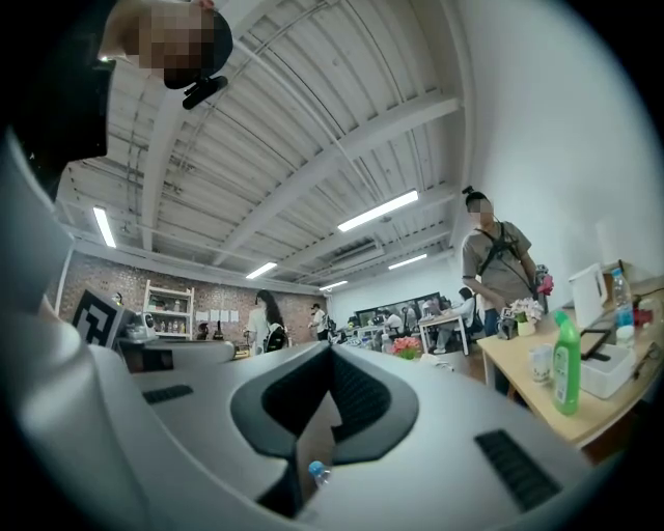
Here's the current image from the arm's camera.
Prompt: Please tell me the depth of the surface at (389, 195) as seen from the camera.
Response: 2684 mm

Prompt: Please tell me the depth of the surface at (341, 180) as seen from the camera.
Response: 2252 mm

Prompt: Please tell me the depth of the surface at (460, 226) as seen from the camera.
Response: 3022 mm

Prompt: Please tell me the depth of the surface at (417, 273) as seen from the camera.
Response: 4755 mm

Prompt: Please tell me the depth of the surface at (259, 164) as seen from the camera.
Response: 1762 mm

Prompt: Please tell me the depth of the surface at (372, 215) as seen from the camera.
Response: 2170 mm

